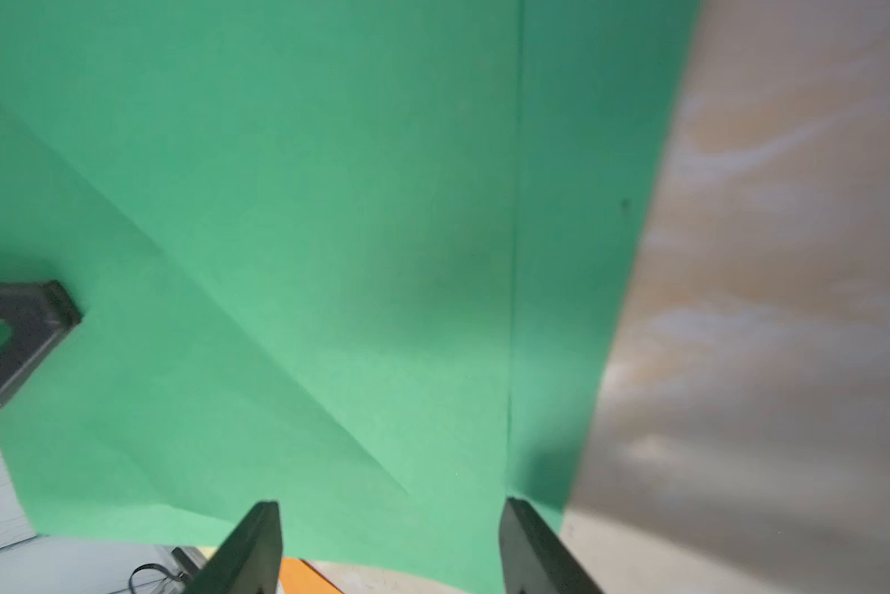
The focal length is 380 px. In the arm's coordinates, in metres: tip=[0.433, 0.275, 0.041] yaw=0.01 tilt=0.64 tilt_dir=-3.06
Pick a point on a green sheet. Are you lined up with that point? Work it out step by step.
Green sheet: pixel (271, 198)
Where the gripper would land if it went straight down: (437, 449)
Offset right in the picture ~ -0.044 m
Offset up in the picture ~ 0.064 m
Picture right, in the arm's axes = (cos(yaw), sin(yaw)) = (cos(0.01), sin(0.01)) = (1.000, 0.010)
Picture up, in the arm's axes = (-sin(yaw), cos(yaw)) = (-0.010, 1.000)
Move = offset right * picture right + offset up * picture up = -0.044 * (1.000, 0.010) + 0.064 * (-0.010, 1.000) = (-0.045, 0.064) m
New position = tip + move = (0.433, 0.275) + (-0.045, 0.064) = (0.388, 0.339) m
Distance to move = sqrt((-0.045)**2 + 0.064**2) = 0.078 m
Lined up (within 0.02 m)? 0.078 >= 0.02, so no
